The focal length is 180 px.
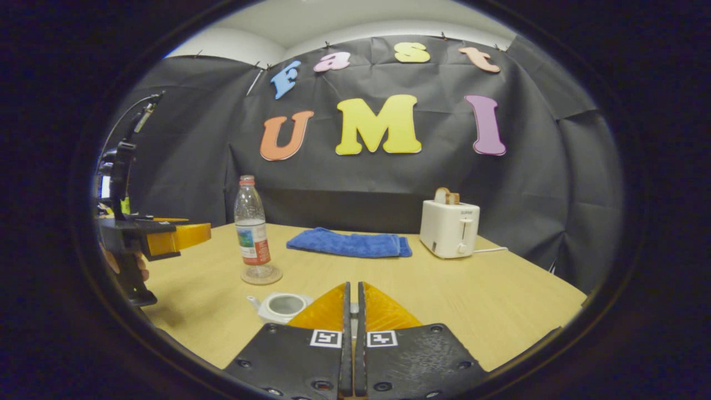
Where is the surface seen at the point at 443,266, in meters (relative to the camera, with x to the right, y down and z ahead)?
(0.232, 0.144, 0.414)

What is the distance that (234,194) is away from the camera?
38.08 inches

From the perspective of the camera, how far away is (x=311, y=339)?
6.4 cm

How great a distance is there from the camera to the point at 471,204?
631 millimetres

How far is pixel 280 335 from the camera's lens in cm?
6.3

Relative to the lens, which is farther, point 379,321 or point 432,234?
point 432,234

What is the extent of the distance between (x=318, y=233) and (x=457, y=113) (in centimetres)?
80.4

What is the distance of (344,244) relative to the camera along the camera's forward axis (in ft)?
1.87

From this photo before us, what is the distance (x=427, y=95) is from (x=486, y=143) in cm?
34.8

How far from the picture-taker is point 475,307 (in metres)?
0.22

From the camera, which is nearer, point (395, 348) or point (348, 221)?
point (395, 348)

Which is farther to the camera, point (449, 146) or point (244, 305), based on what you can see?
point (449, 146)

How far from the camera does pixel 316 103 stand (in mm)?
780

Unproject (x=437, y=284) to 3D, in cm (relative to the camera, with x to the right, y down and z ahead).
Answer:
(17.5, 15.7, 32.8)

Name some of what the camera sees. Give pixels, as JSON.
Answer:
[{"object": "white teapot", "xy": [281, 306]}]

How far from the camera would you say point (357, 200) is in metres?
0.78

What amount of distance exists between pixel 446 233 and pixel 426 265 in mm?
113

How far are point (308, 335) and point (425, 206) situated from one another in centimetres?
63.2
